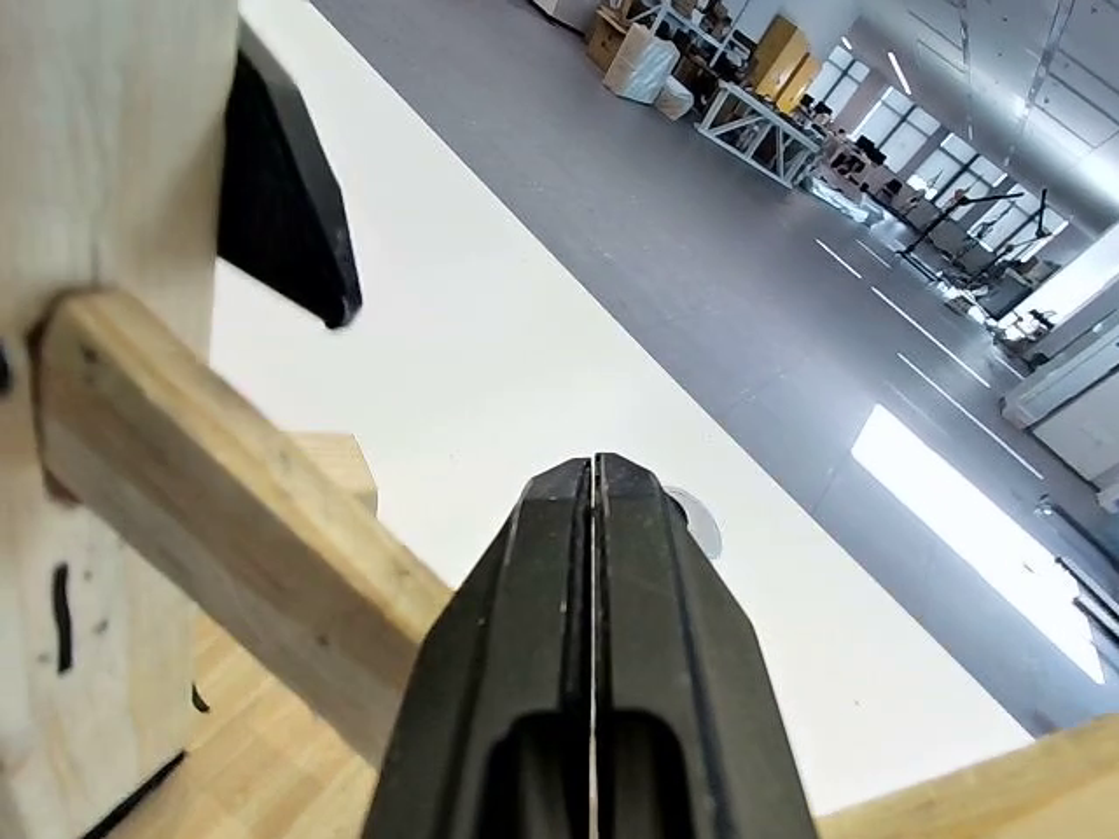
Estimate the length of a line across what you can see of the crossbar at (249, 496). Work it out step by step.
Physical size ≈ 3.2 cm
Opposite edges: (173, 581), (299, 442)
Size in pixels = √((299 - 173)² + (581 - 442)²) = 188 px
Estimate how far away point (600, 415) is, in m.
0.405
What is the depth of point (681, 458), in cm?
41.8
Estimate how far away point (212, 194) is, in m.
0.083
